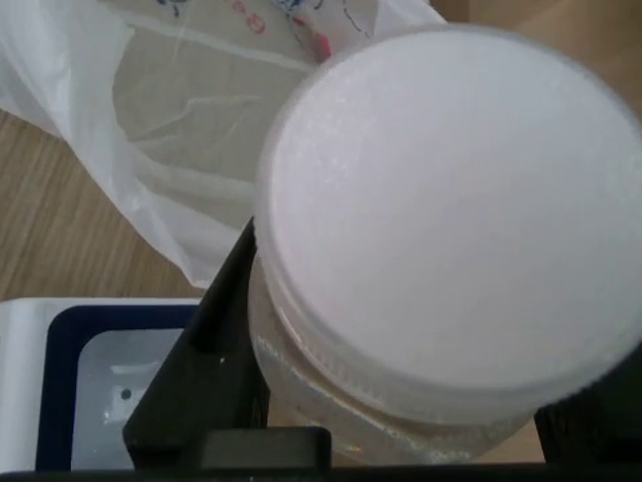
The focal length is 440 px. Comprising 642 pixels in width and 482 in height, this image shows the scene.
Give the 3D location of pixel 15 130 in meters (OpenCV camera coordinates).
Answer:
(-0.159, -0.058, 0.236)

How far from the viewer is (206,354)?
86mm

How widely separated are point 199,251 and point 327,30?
0.24m

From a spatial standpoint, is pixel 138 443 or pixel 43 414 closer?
pixel 138 443

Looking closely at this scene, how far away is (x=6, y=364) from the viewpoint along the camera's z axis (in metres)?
0.18

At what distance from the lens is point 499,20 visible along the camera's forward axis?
1.694ft

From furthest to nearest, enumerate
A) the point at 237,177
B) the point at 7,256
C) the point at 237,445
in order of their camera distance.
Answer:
the point at 237,177 → the point at 7,256 → the point at 237,445

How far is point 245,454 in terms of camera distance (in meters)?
0.07

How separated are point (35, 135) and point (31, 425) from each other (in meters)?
0.15

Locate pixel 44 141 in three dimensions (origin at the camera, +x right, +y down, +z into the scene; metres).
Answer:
(-0.149, -0.054, 0.243)

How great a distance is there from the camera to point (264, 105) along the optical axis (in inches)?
13.33

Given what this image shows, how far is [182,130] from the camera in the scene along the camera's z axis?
0.29 m

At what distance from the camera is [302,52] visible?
375mm

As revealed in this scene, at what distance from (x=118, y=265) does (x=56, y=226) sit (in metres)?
0.04

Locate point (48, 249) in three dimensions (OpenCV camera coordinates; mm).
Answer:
(-142, 5, 235)

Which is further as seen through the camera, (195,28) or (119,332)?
(195,28)

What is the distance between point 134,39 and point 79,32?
12.9 cm

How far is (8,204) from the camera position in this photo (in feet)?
0.75

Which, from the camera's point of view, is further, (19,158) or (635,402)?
(19,158)

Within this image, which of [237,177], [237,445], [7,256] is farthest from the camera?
[237,177]

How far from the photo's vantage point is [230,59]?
0.34 meters

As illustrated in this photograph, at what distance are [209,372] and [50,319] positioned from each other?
0.453ft

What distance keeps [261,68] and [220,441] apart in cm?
32.8
